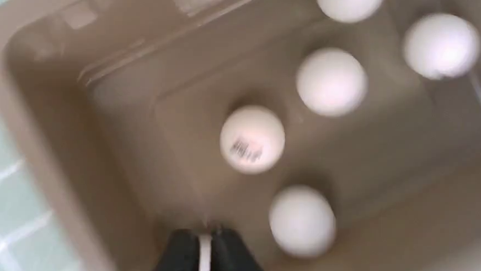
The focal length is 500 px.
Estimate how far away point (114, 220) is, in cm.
26.8
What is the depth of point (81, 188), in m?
0.247
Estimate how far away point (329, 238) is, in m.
0.319
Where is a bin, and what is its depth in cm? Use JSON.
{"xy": [0, 64], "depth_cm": 22.9}
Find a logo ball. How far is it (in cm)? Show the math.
Pixel: (252, 138)
Opposite edges: (252, 105), (252, 173)
Size in pixels = 173 - 105 = 68 px
Real size ~ 4.2 cm
Depth = focal length * real size / size in pixels = 500 * 4.2 / 68 = 30.9 cm
